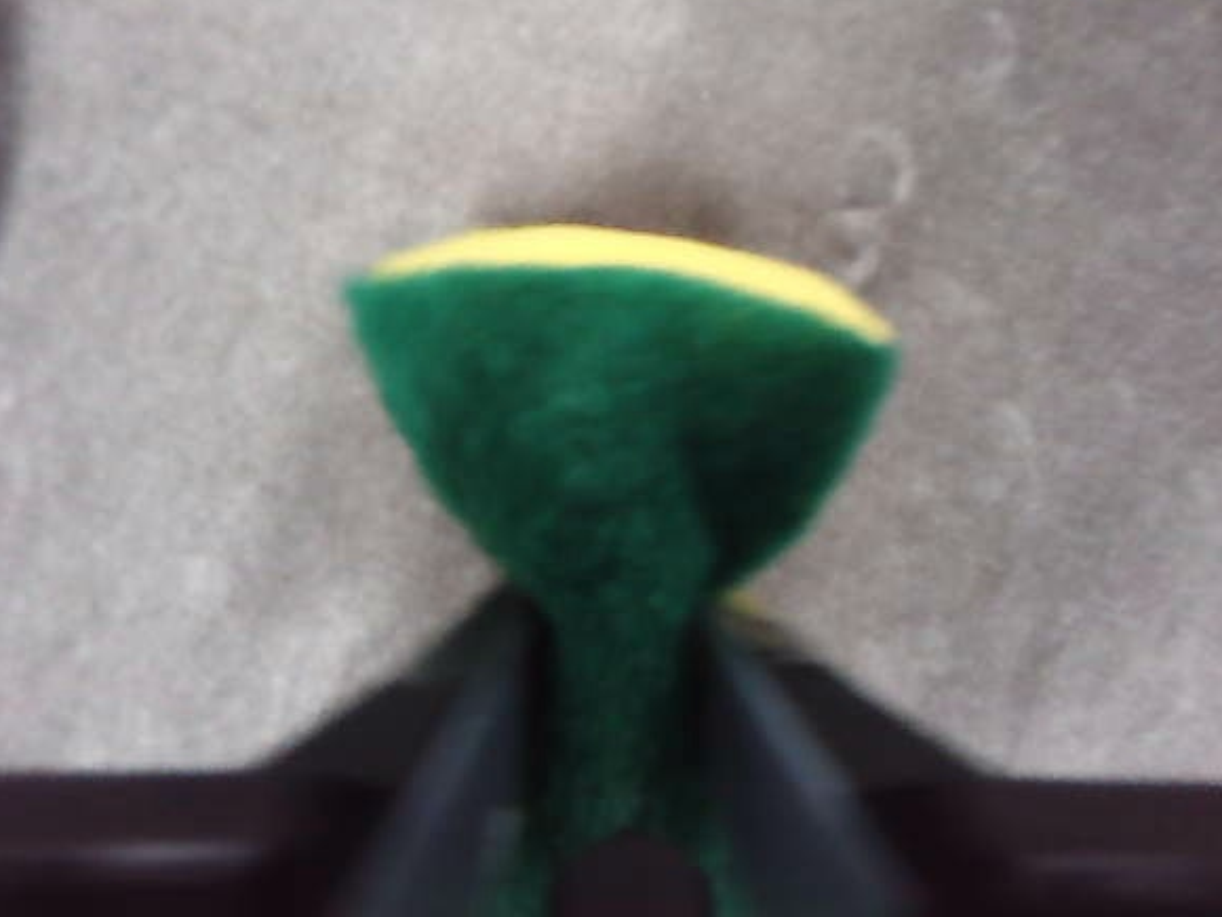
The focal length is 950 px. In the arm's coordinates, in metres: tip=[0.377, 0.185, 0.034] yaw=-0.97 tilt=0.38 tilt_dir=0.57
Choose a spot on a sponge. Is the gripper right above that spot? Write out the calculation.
Sponge: at (633, 410)
Where the gripper would land: (622, 636)
Offset right in the image ≈ 0.001 m
Offset up in the image ≈ 0.030 m
Image right, in the arm's axes = (cos(yaw), sin(yaw)) = (cos(-0.97), sin(-0.97)) = (0.565, -0.825)
Image up, in the arm's axes = (-sin(yaw), cos(yaw)) = (0.825, 0.565)
Move = offset right × image right + offset up × image up = 0.001 × (0.565, -0.825) + 0.030 × (0.825, 0.565) = (0.025, 0.016) m
Goal = tip + move = (0.377, 0.185) + (0.025, 0.016) = (0.402, 0.201) m
Length of the move = √(0.025² + 0.016²) = 0.030 m
Lined up (within 0.02 m)? 0.030 ≥ 0.02, so no
